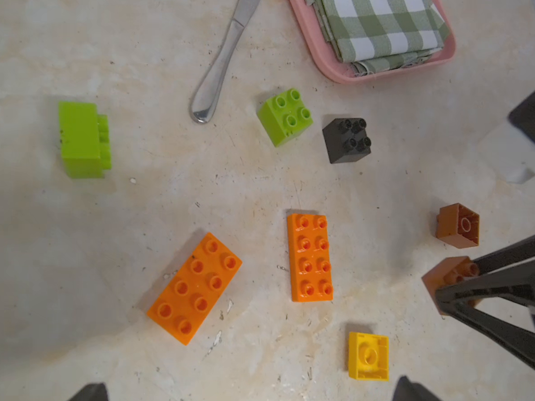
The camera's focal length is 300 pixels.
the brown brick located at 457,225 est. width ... 0.039 m
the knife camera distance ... 0.243 m
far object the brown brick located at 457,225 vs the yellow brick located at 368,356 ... The brown brick
